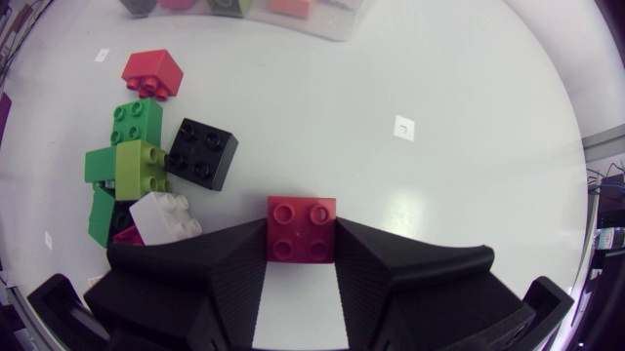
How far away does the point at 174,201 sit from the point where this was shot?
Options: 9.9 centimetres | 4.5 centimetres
9.9 centimetres
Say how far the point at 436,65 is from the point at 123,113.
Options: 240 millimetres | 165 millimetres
240 millimetres
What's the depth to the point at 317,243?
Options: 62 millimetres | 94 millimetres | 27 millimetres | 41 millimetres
94 millimetres
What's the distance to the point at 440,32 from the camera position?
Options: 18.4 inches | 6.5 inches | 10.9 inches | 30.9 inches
6.5 inches
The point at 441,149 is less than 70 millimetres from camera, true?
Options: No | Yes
No
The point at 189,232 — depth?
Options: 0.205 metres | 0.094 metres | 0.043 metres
0.094 metres
